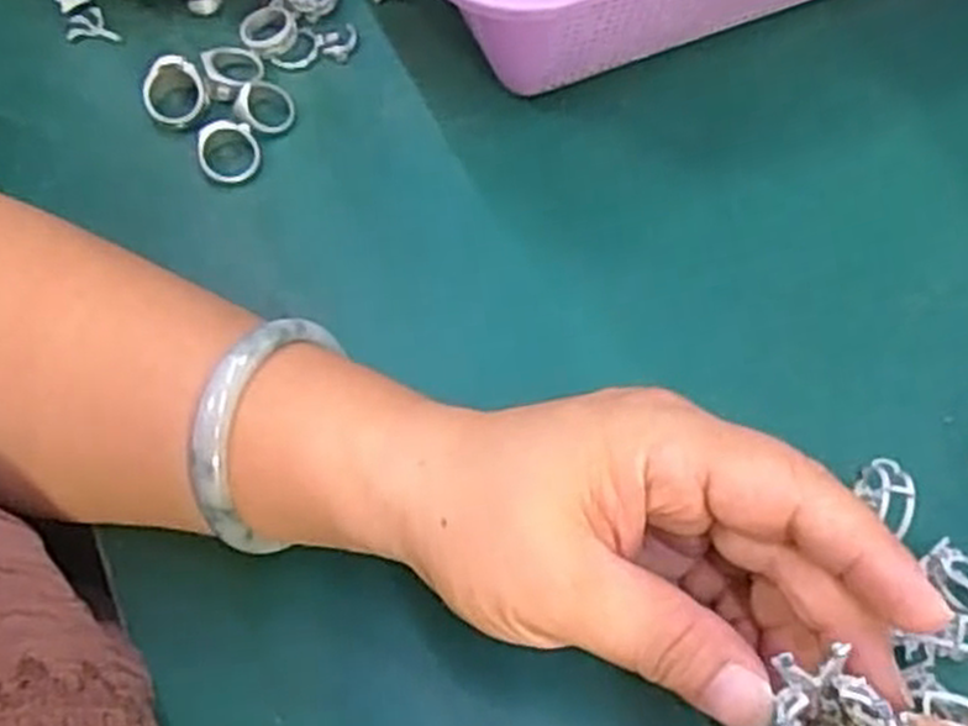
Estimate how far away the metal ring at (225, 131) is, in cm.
37.9
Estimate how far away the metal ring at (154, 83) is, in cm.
38.7
